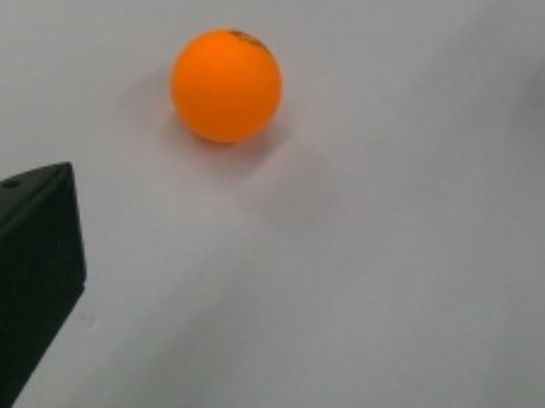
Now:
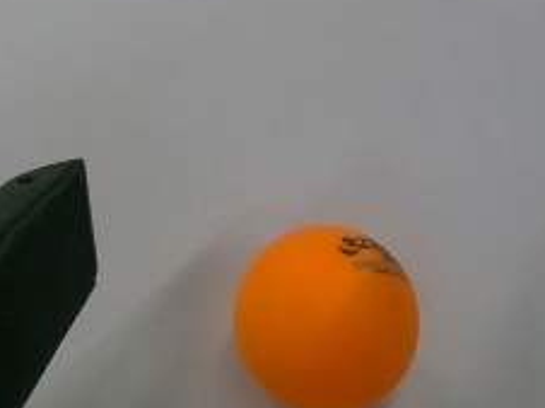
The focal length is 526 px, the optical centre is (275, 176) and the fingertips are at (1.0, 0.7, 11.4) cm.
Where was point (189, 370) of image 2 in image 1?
[144, 133]
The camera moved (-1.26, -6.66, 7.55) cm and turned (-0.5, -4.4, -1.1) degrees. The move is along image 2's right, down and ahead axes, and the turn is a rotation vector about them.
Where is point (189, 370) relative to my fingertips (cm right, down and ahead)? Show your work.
In image 1: (144, 133)
Lens distortion: small
Without the rotation = (144, 133) rotated by (0.5, 4.4, 1.1) degrees = (187, 127)
Disparity in y = 127 - 370 = -243 px
Pixels from centre = 127 - 176 = -49 px
Depth = (focal length * move down - pixels from centre * move ahead) / disparity = (526 * (-6.66) - (-49) * 7.55) / (-243) = (-3503.16 - (-369.95)) / (-243) = -3133.21 / (-243) = 12.9 cm
Right of the camera = (x - centre x) * depth / focal length = (189 - 275) * 12.9 / 526 = -2.1 cm
Down from the camera = (y - centre y) * depth / focal length = (370 - 176) * 12.9 / 526 = 4.8 cm
From the fingertips = (right, down, depth) - fingertips = (-2.1, 4.8, 12.9) - (1.0, 0.7, 11.4) = (-3.1, 4.1, 1.5) cm
Between the fingers? no
